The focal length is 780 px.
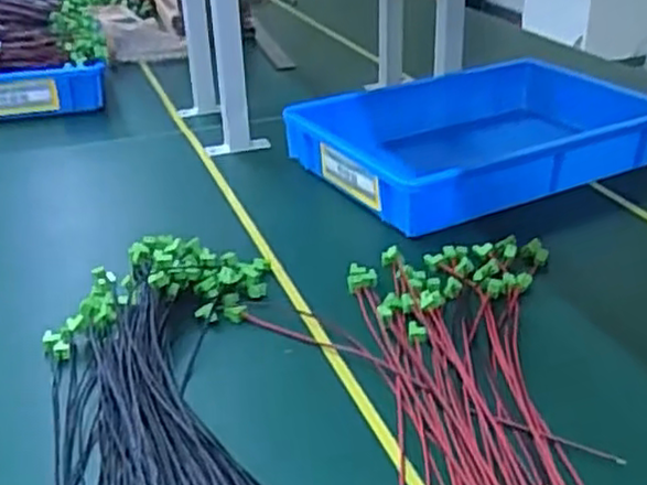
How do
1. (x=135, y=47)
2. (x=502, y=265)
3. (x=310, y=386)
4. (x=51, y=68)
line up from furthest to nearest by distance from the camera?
1. (x=135, y=47)
2. (x=51, y=68)
3. (x=502, y=265)
4. (x=310, y=386)

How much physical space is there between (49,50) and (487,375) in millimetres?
805

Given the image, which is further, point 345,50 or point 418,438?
point 345,50

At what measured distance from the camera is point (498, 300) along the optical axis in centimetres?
71.6

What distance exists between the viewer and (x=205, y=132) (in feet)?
3.685

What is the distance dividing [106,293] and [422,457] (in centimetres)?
31.6

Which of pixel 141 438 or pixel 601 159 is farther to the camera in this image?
pixel 601 159

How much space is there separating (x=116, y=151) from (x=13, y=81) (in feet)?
0.608

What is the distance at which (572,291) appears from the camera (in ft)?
2.430

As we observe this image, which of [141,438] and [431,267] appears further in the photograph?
[431,267]

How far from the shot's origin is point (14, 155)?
1027mm

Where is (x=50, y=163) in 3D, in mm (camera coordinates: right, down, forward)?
(-357, -103, 1031)

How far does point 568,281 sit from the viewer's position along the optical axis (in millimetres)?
758

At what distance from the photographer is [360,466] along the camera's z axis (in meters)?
0.546

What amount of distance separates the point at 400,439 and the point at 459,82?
2.154 ft

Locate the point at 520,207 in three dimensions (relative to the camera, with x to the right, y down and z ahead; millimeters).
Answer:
(228, -40, 900)

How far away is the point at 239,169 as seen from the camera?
103.2cm

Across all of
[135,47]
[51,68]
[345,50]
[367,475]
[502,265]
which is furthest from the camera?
[345,50]

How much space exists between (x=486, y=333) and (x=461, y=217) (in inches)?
9.07

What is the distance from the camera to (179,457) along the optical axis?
1.795 feet

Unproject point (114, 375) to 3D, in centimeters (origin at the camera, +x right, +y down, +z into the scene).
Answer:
(-16.5, 10.5, 61.9)

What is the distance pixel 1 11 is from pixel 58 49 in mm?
103

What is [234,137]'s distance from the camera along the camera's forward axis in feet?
3.315
